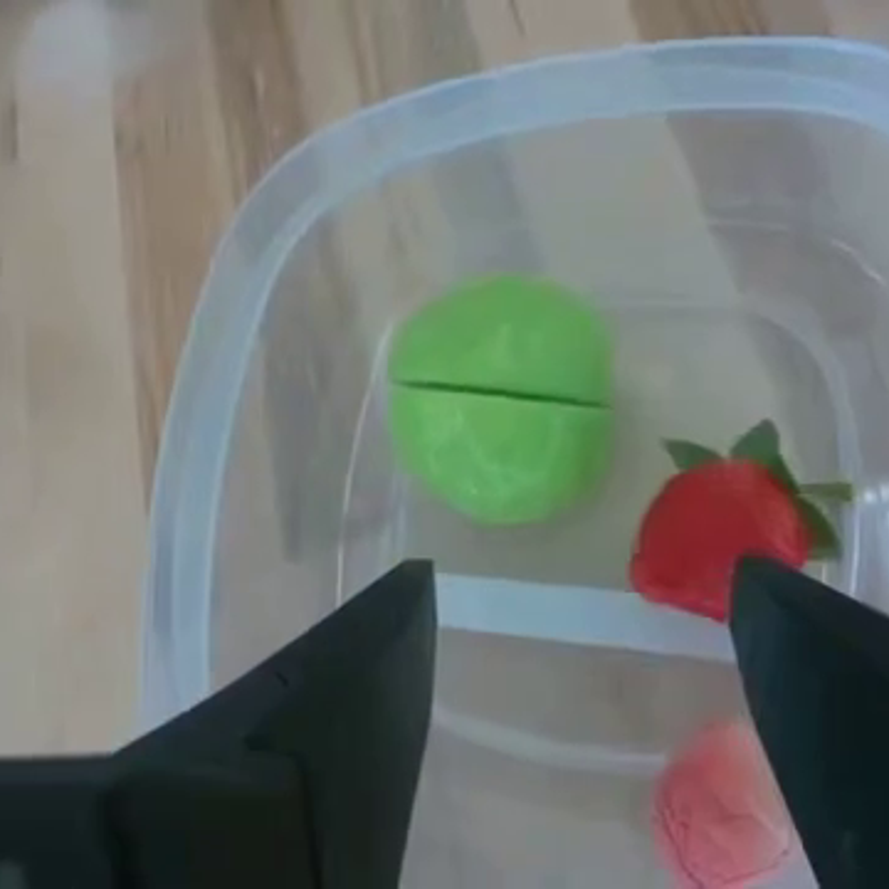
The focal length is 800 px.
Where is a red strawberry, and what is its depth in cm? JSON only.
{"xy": [729, 534], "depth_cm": 14.7}
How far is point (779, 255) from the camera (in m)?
0.187
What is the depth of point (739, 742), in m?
0.149
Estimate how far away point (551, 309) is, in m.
0.159
